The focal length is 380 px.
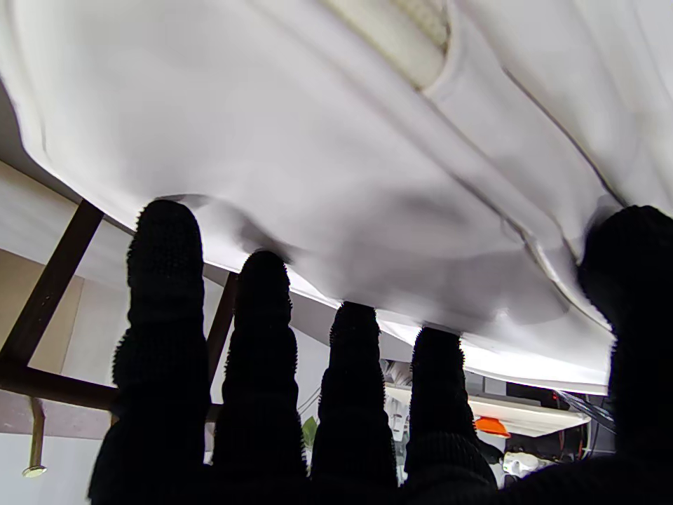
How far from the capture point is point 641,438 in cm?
6.1

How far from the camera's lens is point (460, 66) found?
6.4 cm

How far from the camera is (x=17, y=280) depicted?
1.164 feet

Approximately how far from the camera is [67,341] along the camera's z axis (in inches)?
15.50

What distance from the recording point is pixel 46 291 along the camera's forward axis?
216 millimetres

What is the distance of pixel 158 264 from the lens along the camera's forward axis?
0.08 m

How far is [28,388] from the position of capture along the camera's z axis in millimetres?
185

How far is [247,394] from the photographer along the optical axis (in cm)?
8.3
